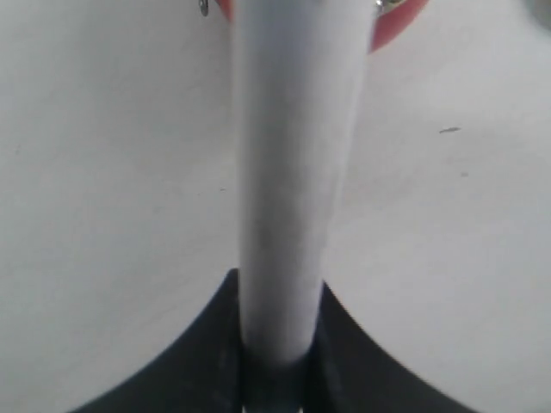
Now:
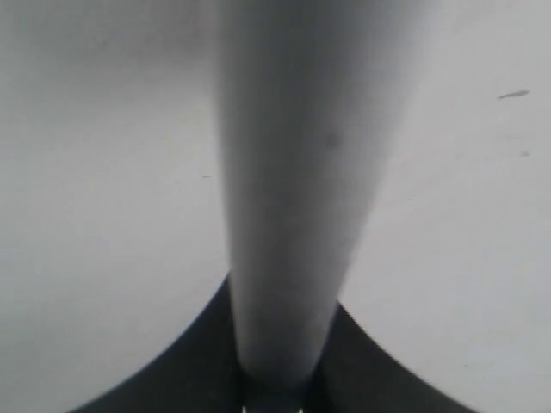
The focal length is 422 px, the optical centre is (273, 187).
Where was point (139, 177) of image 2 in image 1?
[167, 189]
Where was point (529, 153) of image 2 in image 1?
[466, 173]
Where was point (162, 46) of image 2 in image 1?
[194, 89]
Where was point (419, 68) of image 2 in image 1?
[380, 109]
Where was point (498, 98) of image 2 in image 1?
[438, 131]
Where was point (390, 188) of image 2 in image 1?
[363, 200]
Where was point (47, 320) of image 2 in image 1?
[72, 318]
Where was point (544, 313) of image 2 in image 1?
[496, 311]
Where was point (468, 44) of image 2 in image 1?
[414, 93]
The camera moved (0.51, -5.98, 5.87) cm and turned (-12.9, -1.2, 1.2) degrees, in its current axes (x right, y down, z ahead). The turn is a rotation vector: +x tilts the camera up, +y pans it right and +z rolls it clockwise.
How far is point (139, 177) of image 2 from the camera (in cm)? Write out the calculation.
Match in image 1: (167, 189)
Lens distortion: small
Without the rotation = (167, 189) rotated by (12.9, 1.2, -1.2) degrees = (173, 95)
Shift in y = 95 − 177 = -82 px
Pixels from centre = 95 − 187 = -92 px
Depth = (focal length × move down − pixels from centre × move ahead) / shift = (422 × (-5.98) − (-92) × 5.87) / (-82) = (-2523.56 − (-540.04)) / (-82) = -1983.52 / (-82) = 24.2 cm
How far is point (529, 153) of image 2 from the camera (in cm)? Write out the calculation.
Match in image 1: (466, 173)
Lens distortion: small
Without the rotation = (466, 173) rotated by (12.9, 1.2, -1.2) degrees = (482, 70)
Shift in y = 70 − 153 = -83 px
Pixels from centre = 70 − 187 = -117 px
Depth = (focal length × move down − pixels from centre × move ahead) / shift = (422 × (-5.98) − (-117) × 5.87) / (-83) = (-2523.56 − (-686.79)) / (-83) = -1836.77 / (-83) = 22.1 cm
